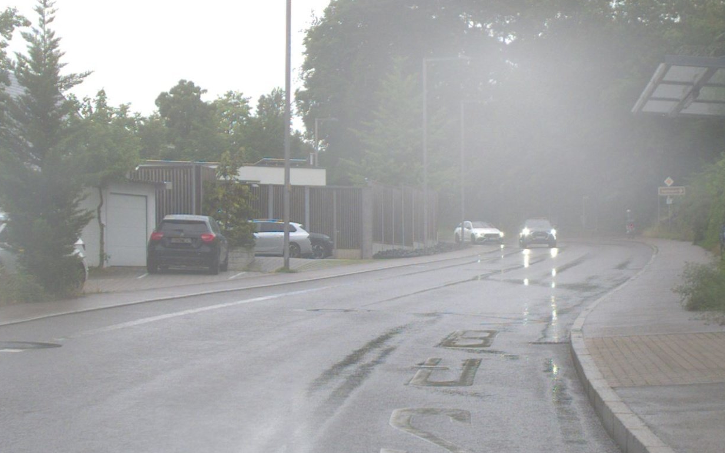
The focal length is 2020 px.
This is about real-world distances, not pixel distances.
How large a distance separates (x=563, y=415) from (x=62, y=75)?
2029 cm

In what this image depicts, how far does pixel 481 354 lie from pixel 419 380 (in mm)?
3498

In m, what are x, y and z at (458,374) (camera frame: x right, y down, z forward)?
(0.92, 1.41, 19.33)

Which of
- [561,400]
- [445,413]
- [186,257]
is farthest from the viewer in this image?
[186,257]

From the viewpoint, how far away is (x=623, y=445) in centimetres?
1360

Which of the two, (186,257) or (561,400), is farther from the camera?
(186,257)

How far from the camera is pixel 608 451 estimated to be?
1289 cm

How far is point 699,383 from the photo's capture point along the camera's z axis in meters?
15.9

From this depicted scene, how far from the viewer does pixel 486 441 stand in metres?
13.5

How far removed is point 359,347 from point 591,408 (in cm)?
750

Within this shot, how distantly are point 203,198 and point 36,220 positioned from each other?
2830 cm

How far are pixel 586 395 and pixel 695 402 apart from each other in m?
2.73

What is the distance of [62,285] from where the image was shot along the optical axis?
3400 centimetres

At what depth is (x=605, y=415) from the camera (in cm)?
1543

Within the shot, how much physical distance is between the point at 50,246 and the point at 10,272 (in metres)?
2.18

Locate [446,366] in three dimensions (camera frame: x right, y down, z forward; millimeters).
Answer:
(856, 1413, 20572)

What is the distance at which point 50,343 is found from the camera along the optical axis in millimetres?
23004

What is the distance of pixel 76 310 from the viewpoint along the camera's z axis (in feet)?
97.1

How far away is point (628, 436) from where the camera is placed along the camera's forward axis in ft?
44.9

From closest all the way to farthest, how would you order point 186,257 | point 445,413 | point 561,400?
point 445,413 < point 561,400 < point 186,257

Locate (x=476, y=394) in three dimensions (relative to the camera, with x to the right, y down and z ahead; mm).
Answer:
(959, 1406, 17000)
